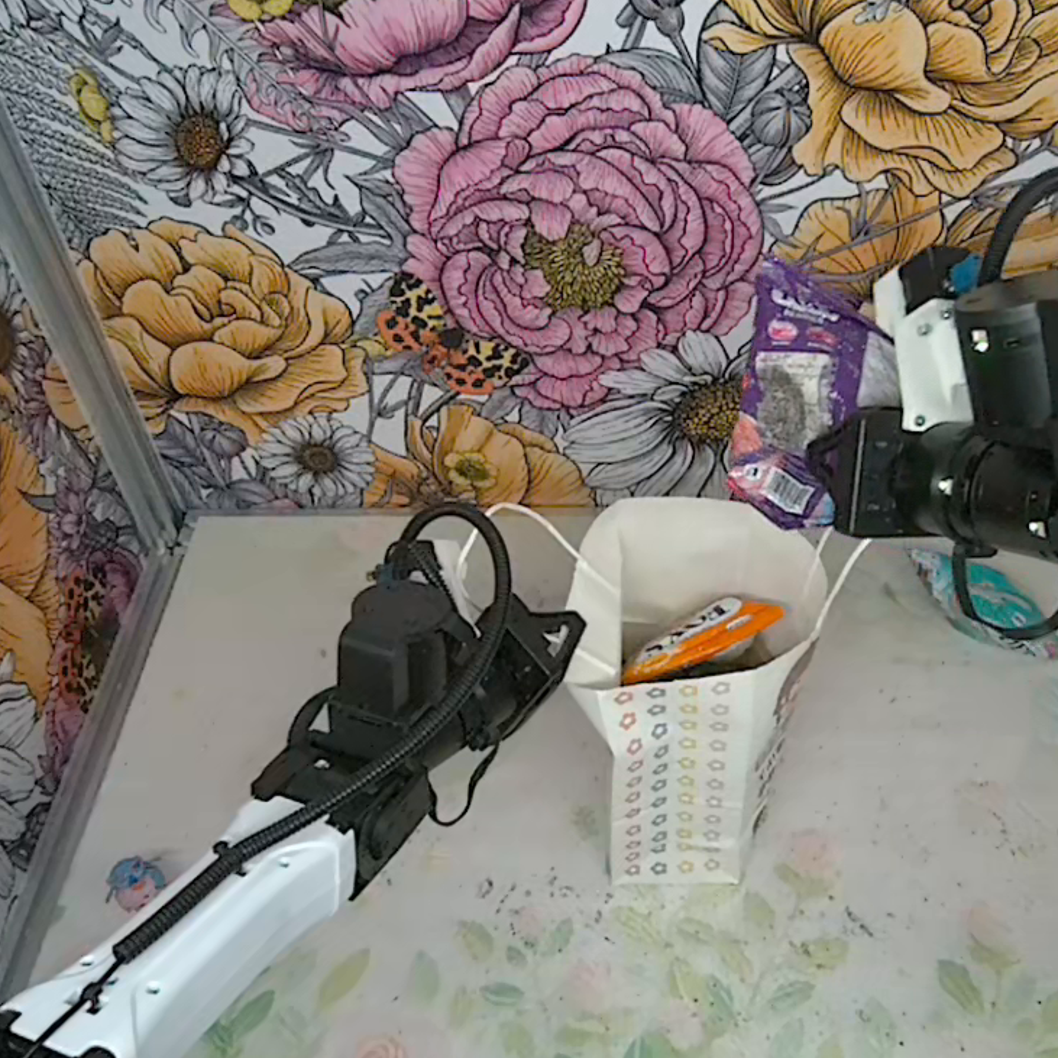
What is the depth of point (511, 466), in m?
1.231
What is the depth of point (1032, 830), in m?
0.988
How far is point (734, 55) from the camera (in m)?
0.903
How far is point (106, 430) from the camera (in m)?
1.139
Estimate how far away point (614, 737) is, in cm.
78.3
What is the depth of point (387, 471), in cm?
124.2
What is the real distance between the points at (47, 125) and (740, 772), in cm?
79.6
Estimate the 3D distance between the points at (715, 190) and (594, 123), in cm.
12.3
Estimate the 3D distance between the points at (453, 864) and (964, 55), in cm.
80.2
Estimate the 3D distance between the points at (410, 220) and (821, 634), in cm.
54.6
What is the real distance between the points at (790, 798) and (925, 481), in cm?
52.7
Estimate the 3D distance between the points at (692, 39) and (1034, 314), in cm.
57.4
